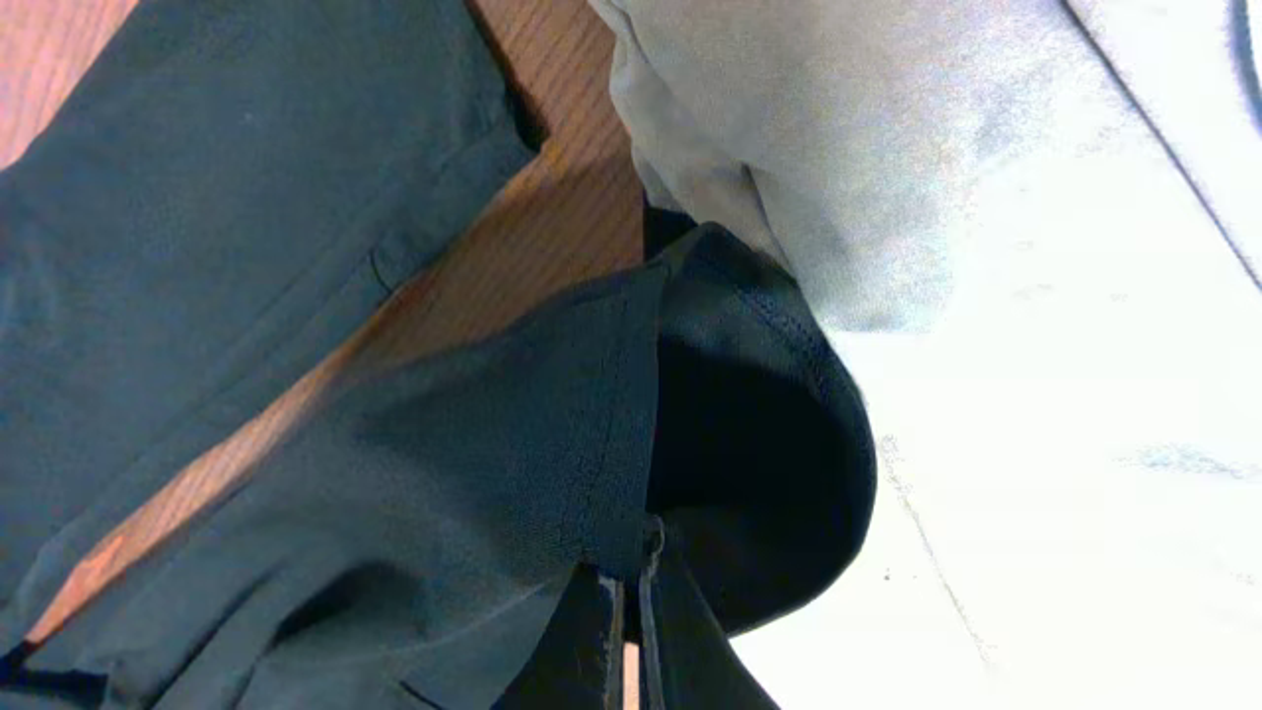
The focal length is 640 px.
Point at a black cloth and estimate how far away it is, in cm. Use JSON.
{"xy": [357, 590], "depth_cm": 23.1}
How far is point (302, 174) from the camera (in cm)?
21.1
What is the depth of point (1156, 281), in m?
0.116
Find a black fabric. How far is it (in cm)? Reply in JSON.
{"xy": [279, 146], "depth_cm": 21.2}
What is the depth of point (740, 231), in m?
0.150
